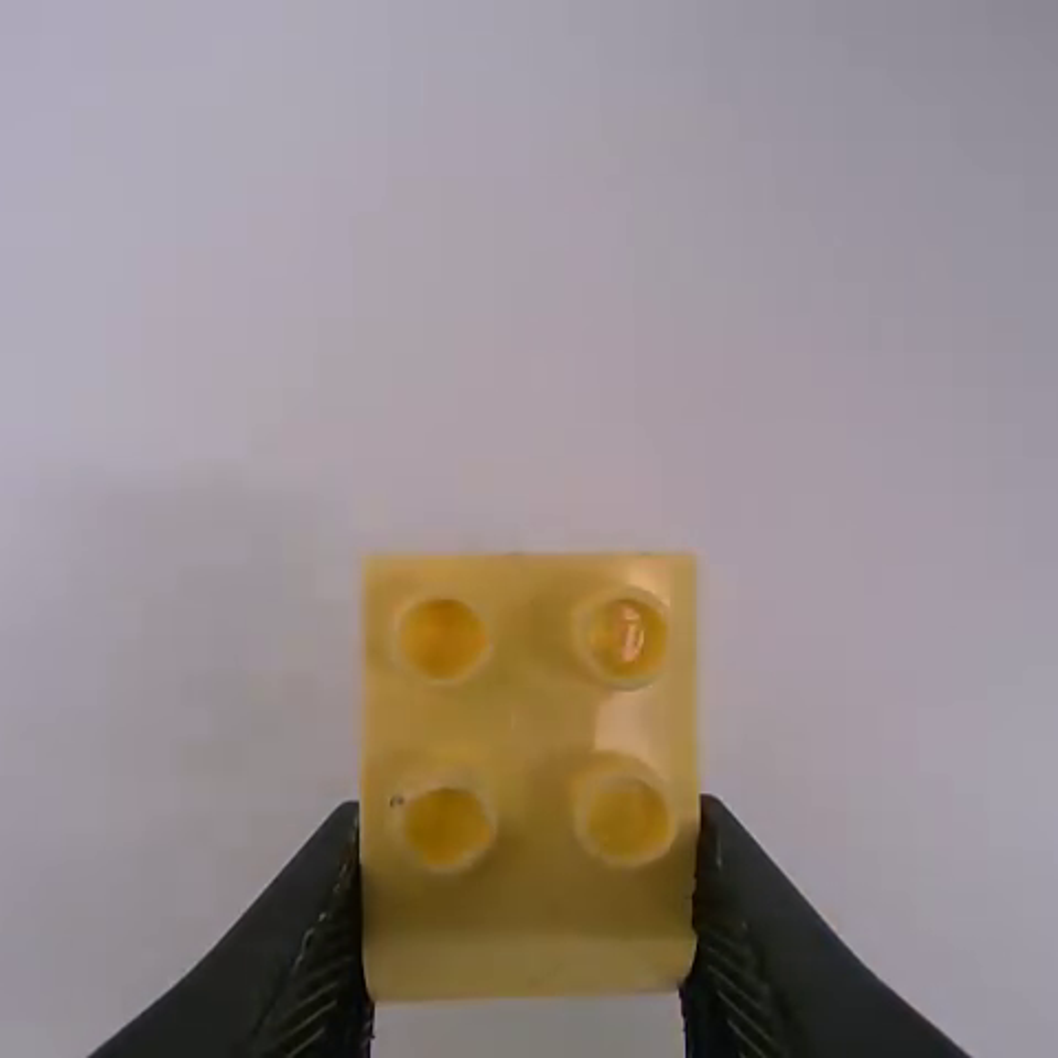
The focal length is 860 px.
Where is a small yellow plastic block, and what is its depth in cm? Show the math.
Pixel: (530, 783)
Endpoints: (527, 557), (531, 996)
Span in the image = √((531 - 527)² + (996 - 557)²) = 439 px
Real span ≈ 4.1 cm
Distance = focal length · real span / span in the image = 860 · 4.1 / 439 = 8.0 cm
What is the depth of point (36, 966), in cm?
14.3
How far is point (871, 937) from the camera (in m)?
0.145
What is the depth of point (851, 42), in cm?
16.2
